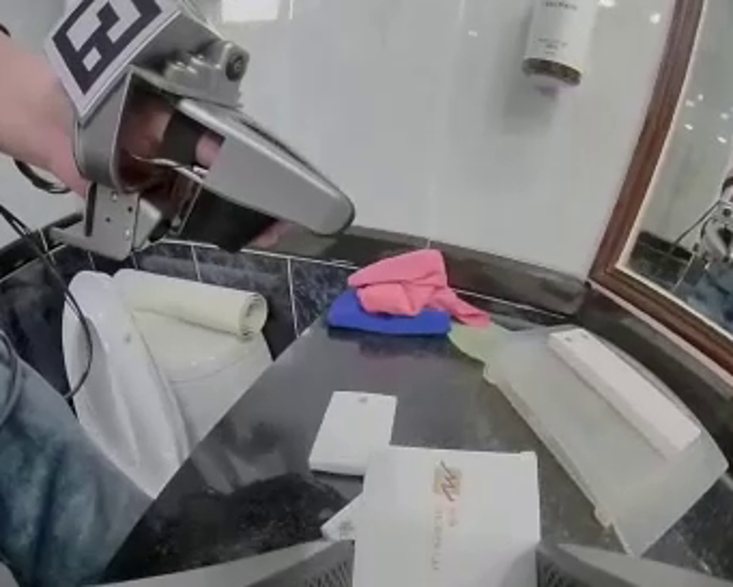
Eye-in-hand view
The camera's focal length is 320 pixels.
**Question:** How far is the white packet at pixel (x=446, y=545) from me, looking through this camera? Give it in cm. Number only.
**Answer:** 8.6

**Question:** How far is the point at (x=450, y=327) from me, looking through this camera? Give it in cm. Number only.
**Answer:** 40.3

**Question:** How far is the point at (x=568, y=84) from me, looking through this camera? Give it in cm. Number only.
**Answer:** 28.8

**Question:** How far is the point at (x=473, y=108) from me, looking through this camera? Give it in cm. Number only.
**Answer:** 37.8

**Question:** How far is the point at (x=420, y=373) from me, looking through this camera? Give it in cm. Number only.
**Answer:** 34.8

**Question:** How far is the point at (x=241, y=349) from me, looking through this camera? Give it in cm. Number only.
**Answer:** 60.7

